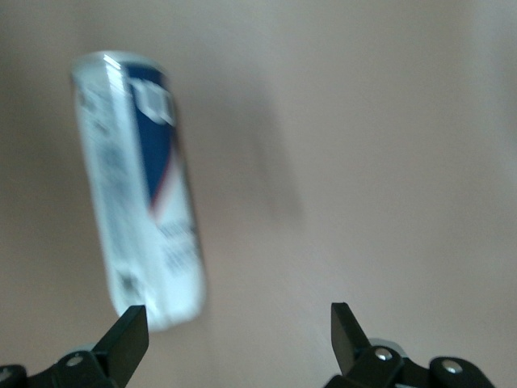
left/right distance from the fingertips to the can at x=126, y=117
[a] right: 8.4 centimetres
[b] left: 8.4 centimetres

b

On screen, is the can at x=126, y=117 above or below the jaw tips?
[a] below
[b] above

b

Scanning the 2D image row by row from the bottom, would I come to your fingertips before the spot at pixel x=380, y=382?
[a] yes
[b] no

b

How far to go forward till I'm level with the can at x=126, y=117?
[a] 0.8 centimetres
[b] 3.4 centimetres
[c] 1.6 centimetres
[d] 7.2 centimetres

d

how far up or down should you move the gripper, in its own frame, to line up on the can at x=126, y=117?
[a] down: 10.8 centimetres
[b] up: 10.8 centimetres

b

